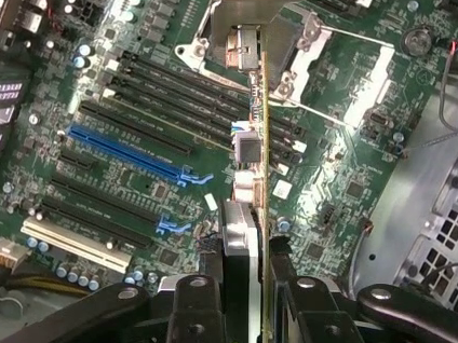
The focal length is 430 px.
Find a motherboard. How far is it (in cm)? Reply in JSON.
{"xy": [118, 170], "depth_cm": 33.0}
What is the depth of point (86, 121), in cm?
32.4
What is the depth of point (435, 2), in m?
0.32
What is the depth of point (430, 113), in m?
0.33
